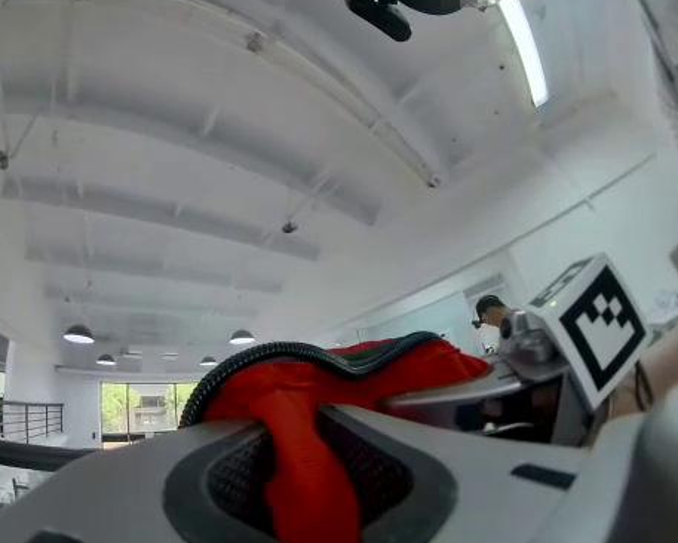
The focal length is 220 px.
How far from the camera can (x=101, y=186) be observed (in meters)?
1.885

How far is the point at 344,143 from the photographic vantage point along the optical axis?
8.475 ft

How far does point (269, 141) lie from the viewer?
2.316 m

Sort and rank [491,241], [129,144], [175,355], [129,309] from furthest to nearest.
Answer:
[175,355] > [129,309] > [491,241] > [129,144]

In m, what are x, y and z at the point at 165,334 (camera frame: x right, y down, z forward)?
(-4.940, 1.771, 5.082)

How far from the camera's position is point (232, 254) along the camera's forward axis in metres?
3.949

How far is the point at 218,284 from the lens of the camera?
4.389 metres

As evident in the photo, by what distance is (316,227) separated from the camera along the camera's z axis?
13.076 feet

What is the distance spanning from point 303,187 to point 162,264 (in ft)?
10.286

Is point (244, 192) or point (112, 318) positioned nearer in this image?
point (244, 192)

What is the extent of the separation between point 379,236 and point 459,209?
1.329 m

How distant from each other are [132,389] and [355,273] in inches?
284.60

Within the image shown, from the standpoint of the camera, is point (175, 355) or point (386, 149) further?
point (175, 355)

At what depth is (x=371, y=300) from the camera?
378.0 cm

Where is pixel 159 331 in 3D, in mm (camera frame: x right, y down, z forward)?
(-4974, 1635, 4887)

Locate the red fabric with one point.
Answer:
[304, 484]

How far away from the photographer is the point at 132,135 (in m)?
1.489

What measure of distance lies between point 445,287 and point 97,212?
5996 millimetres
